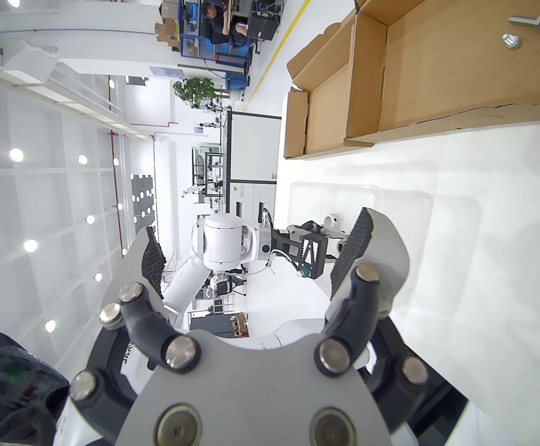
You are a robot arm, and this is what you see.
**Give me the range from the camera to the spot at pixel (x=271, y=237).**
0.386 m

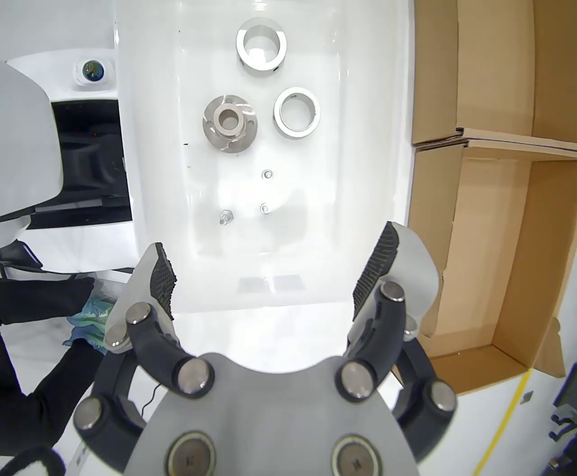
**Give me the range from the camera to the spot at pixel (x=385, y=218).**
0.271 m

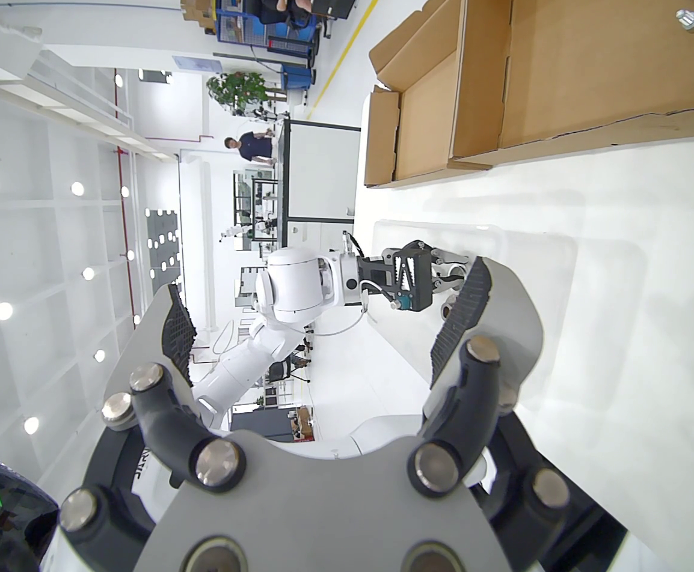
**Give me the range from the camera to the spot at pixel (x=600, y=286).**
0.266 m

